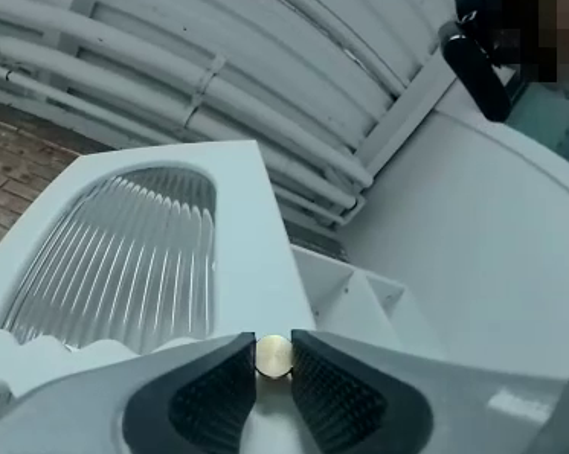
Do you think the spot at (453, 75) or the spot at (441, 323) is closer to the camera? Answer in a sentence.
I'd say the spot at (441, 323).
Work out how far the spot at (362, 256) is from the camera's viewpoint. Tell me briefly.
140.5 cm, roughly.
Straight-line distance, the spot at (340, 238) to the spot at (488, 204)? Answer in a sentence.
I'd say 93.0 cm.
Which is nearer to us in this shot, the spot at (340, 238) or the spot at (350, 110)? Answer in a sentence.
The spot at (350, 110) is nearer.
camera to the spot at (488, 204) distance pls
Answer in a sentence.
The spot at (488, 204) sits about 87.5 cm away.
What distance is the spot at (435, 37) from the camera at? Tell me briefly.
Maybe 109.8 cm.
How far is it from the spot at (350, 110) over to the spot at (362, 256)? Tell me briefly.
Around 94.2 cm, point to point.
